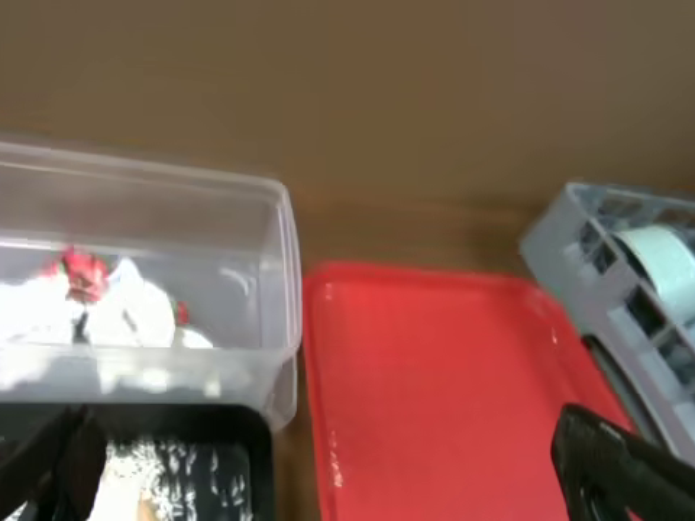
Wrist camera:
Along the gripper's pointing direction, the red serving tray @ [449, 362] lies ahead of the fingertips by 11 inches.
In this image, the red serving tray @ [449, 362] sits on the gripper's right.
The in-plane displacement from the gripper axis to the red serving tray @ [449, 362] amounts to 4 inches right and 8 inches down.
